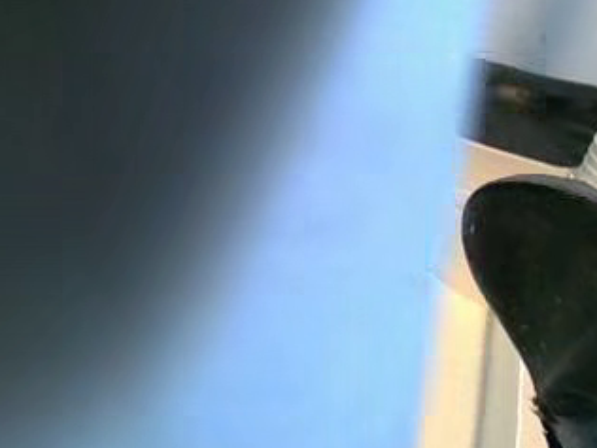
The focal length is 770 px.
lens-to-leg located at 53,108 distance: 0.066 m
range to the spot at 157,242: 0.071 m
the spot at 53,182 distance to camera: 0.066 m
measured depth of the spot at 110,38: 0.069 m
the leg located at 53,108 ↔ the spot at 97,248 distance: 0.013 m
